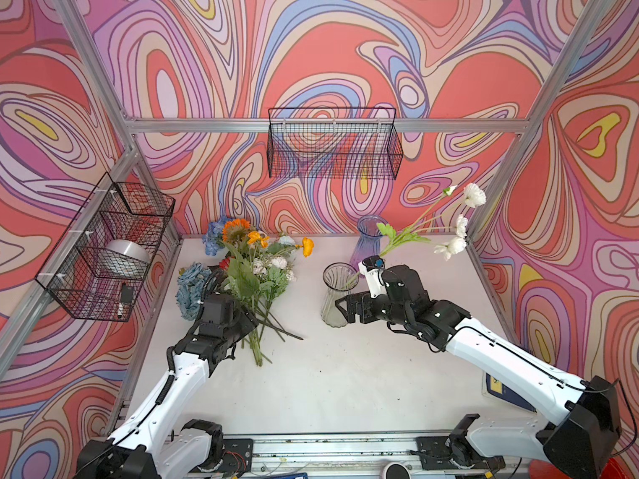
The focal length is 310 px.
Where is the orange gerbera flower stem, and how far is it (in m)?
(233, 230), 0.994 m
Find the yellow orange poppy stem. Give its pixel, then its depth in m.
(307, 245), 1.049 m
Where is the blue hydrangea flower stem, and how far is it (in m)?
(212, 238), 1.126 m
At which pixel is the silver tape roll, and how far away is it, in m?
(122, 257), 0.708 m
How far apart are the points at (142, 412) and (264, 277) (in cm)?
58.8
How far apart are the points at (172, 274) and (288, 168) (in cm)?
56.3
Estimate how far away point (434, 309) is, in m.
0.572
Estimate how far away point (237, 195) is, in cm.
113.7
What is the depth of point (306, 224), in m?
1.253
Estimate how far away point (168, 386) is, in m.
0.494
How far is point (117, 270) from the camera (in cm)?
75.1
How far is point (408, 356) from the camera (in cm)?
91.2
